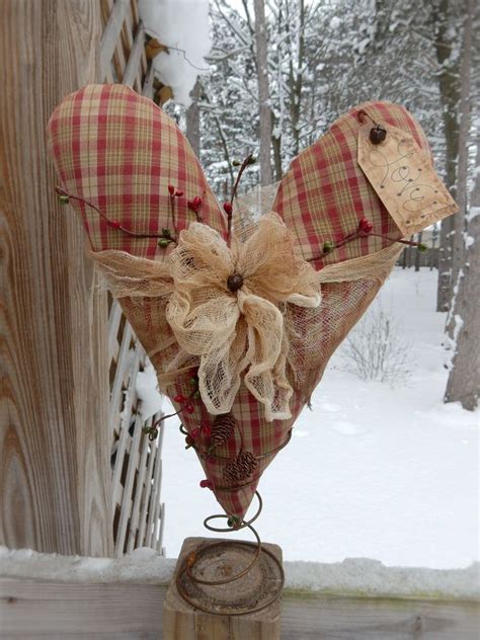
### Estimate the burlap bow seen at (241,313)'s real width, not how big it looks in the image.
Something like 15.7 centimeters.

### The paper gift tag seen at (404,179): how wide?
4.8 centimeters, roughly.

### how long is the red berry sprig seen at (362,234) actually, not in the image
It's 9.0 centimeters long.

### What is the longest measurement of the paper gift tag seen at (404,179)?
Around 9.3 centimeters, longest side.

